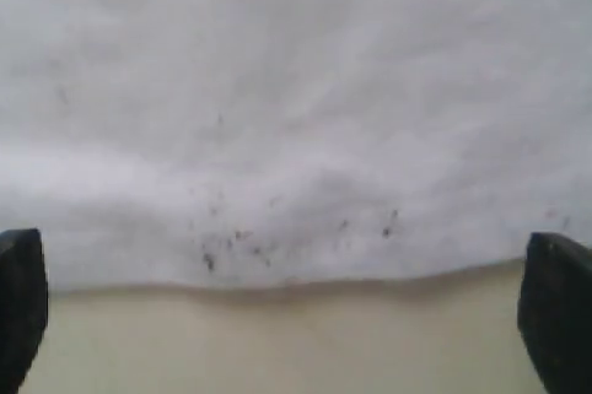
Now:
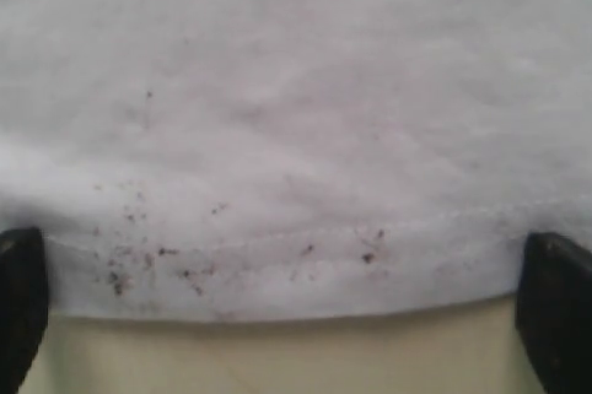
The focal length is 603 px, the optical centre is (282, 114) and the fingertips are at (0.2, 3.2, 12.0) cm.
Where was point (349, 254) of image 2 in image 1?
[373, 229]
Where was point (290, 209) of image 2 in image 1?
[327, 195]
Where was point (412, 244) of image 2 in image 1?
[421, 220]
